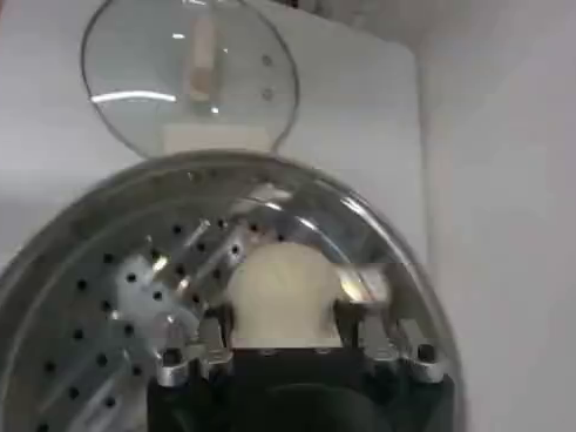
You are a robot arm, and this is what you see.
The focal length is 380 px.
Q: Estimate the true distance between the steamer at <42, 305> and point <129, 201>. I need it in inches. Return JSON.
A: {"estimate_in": 3.4}
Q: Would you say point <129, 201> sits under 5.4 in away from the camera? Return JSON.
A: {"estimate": false}
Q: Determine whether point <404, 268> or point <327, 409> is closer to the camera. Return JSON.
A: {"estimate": "point <327, 409>"}
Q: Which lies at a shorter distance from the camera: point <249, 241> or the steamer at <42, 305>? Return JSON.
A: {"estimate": "steamer at <42, 305>"}
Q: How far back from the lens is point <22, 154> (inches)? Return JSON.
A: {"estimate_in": 16.1}
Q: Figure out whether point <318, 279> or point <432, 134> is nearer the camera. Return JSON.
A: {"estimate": "point <318, 279>"}
